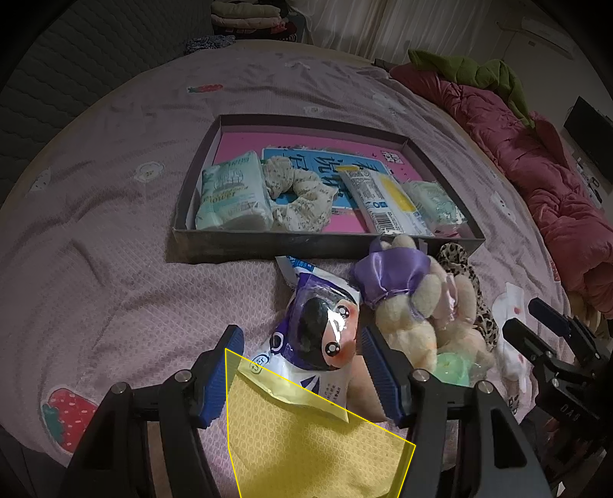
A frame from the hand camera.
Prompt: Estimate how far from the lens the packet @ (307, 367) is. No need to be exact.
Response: 5 inches.

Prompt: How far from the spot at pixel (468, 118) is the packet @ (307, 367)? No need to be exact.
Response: 40 inches.

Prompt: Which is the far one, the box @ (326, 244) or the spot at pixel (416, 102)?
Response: The spot at pixel (416, 102).

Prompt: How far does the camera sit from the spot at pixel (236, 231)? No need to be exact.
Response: 6 inches.

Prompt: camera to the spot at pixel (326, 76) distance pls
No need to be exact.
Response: 19 inches.

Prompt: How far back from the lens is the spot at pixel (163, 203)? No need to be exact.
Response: 8 inches.

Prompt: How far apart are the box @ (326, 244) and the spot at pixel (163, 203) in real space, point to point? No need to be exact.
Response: 6 inches.

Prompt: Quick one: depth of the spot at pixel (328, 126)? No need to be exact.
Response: 12 inches.

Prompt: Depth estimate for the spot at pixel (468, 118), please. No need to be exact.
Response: 24 inches.

